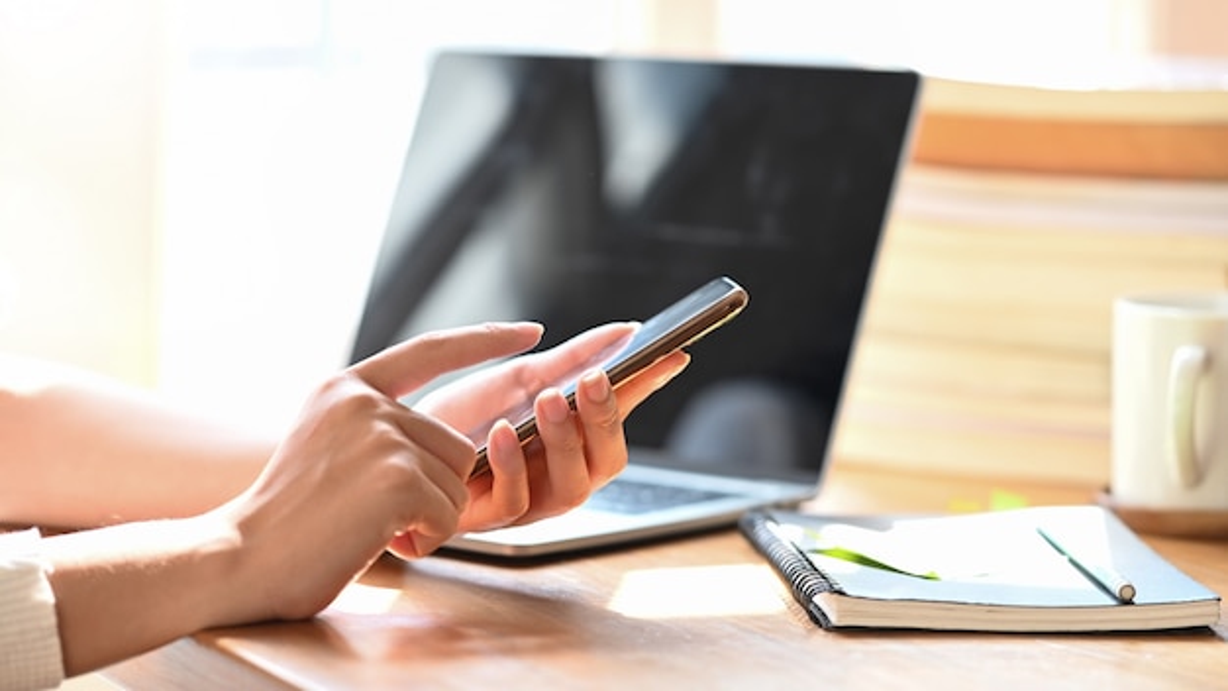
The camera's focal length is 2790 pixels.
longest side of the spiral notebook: 22 cm.
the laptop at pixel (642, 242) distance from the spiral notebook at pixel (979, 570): 39 cm.
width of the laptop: 32 cm.
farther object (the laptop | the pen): The laptop.
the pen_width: 1 cm.
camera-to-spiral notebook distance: 132 cm.
